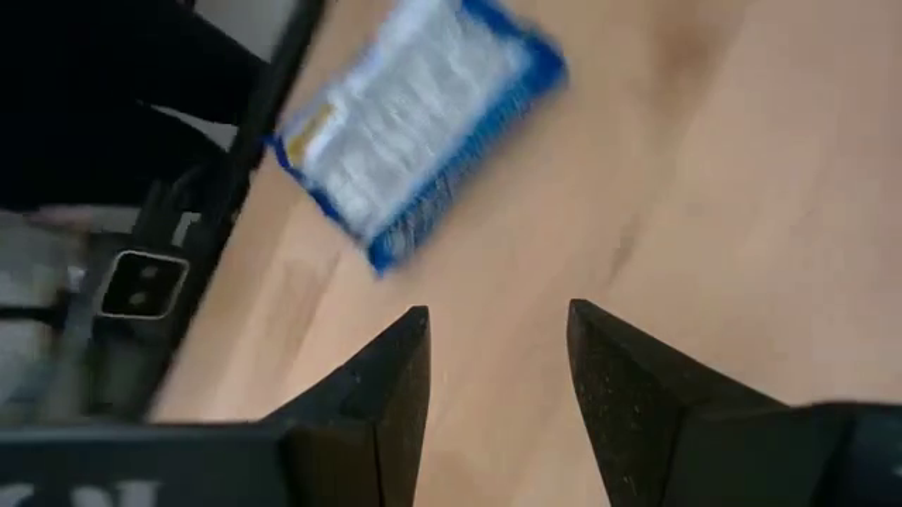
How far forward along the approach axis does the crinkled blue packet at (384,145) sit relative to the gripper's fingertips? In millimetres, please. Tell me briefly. Roughly 140 mm ahead of the tips.
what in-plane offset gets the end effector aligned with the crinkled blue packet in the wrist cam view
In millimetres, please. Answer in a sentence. Move the gripper 44 mm to the left and 26 mm up.
